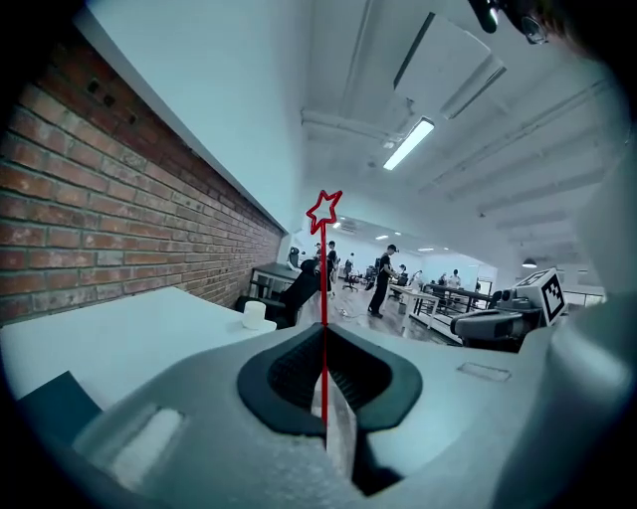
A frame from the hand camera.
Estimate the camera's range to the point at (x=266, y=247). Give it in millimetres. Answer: 2210
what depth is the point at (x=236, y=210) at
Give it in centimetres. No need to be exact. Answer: 112
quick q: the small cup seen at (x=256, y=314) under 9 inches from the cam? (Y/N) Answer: N.
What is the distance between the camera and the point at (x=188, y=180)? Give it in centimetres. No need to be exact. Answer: 56
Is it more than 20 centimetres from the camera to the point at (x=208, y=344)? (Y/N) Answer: Y.
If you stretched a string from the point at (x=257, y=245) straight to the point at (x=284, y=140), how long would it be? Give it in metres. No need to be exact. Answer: 1.24
